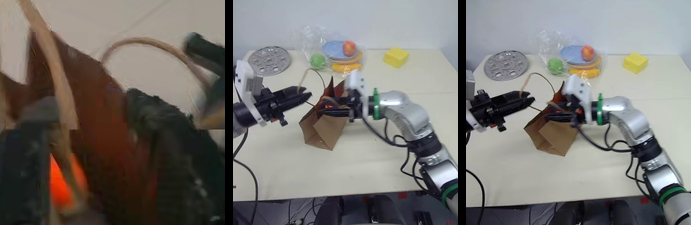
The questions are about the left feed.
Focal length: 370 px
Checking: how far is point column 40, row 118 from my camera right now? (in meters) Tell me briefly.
Point column 40, row 118 appears at a camera distance of 0.090m.

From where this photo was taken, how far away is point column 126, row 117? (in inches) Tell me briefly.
Relative to the camera, point column 126, row 117 sits at a depth of 4.1in.

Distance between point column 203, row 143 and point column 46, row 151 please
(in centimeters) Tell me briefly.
The straight-line distance between point column 203, row 143 and point column 46, row 151 is 3.2cm.

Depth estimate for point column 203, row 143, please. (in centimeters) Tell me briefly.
Looking through the camera, point column 203, row 143 is about 8.0cm away.

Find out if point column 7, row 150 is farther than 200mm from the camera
no

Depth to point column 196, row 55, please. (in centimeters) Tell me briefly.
The estimated depth of point column 196, row 55 from the camera is 20.9cm.

